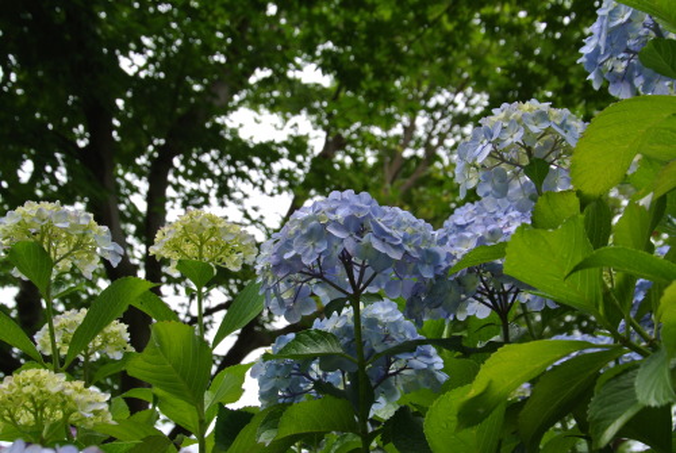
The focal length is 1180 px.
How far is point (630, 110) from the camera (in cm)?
93.7
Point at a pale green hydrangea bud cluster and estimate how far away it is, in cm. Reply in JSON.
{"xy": [204, 241], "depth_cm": 144.3}
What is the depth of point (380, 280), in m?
1.161
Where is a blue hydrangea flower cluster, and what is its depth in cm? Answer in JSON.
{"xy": [334, 371], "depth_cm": 117.1}
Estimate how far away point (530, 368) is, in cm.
91.7
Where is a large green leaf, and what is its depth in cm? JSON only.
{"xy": [511, 375], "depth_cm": 91.1}
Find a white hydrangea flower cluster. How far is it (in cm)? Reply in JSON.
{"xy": [517, 150], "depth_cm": 124.6}
